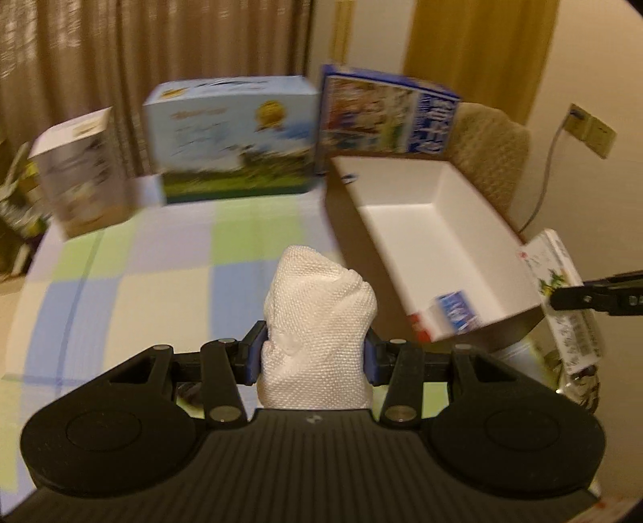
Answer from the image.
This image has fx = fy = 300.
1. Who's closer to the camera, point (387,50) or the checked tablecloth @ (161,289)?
Closer: the checked tablecloth @ (161,289)
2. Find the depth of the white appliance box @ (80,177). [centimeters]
Roughly 36 centimeters from the viewpoint.
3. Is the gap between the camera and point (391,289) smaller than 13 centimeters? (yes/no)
No
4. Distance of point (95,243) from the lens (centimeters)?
The camera is 42 centimeters from point (95,243).
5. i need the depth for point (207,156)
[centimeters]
Roughly 46 centimeters.
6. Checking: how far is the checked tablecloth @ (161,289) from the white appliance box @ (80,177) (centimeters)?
Roughly 23 centimeters in a straight line.
